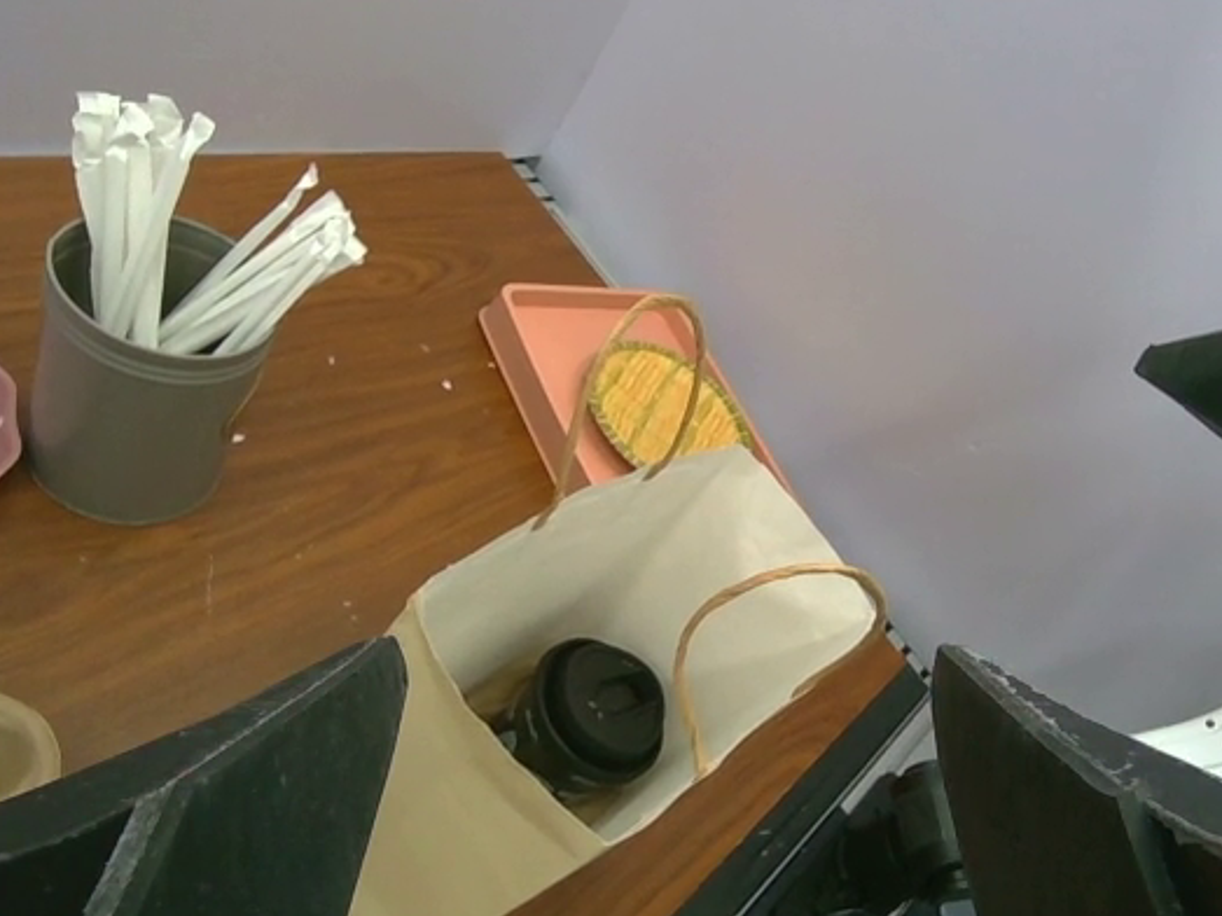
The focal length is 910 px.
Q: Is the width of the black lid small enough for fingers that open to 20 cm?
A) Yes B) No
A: A) Yes
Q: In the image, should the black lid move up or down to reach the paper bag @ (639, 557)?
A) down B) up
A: B) up
